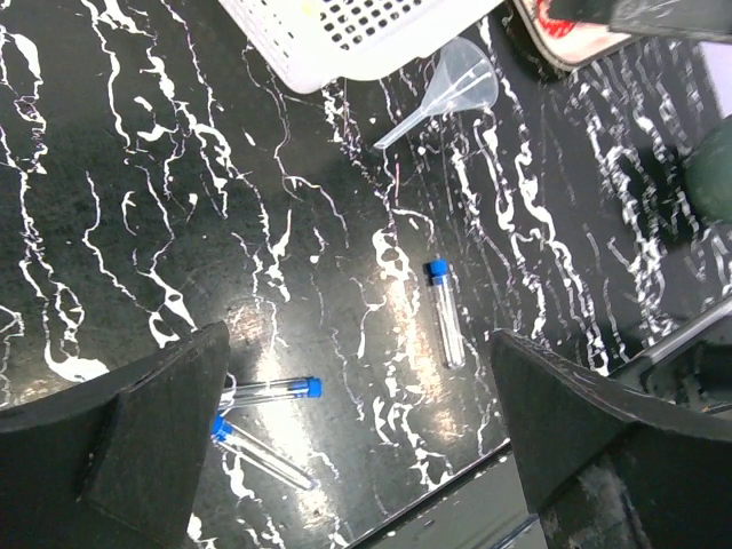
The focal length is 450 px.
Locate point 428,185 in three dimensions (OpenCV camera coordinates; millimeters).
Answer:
(51, -78, 373)

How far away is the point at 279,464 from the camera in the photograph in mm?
292

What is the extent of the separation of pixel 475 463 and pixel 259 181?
0.907ft

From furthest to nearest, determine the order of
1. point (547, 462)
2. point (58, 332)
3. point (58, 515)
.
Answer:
point (58, 332) → point (547, 462) → point (58, 515)

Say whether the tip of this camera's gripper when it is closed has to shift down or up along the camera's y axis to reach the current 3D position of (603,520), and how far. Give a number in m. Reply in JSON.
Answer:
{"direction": "down", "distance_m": 0.026}

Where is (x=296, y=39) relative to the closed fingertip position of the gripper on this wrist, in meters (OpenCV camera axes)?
(-0.034, -0.140, 0.074)

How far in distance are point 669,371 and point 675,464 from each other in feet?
1.61

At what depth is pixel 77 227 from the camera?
26.0 cm

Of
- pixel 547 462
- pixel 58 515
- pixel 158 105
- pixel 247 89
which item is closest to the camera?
pixel 58 515

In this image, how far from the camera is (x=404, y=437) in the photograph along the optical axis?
0.34 meters

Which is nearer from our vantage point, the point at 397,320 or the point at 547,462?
the point at 547,462

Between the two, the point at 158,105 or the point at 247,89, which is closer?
the point at 158,105

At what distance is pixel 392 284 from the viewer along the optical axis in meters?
0.35

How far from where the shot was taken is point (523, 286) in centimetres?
40.5

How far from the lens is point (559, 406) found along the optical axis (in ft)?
0.33

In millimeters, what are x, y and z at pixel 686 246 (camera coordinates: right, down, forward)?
(380, -38, 526)

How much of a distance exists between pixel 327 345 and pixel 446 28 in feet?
0.72

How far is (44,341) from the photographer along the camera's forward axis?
0.25 m

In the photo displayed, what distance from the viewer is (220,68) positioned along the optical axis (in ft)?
1.01

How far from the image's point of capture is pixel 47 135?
26.0 centimetres

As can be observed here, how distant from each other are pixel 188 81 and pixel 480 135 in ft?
0.82

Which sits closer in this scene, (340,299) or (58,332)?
(58,332)

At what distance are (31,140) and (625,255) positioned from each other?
522 millimetres

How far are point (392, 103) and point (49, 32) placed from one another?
9.30 inches

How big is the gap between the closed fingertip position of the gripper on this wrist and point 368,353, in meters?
0.18

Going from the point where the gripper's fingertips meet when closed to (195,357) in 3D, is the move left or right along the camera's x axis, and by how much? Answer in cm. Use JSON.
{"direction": "left", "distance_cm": 4.3}

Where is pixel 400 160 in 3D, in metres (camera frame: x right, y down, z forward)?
(0.027, -0.097, 0.365)
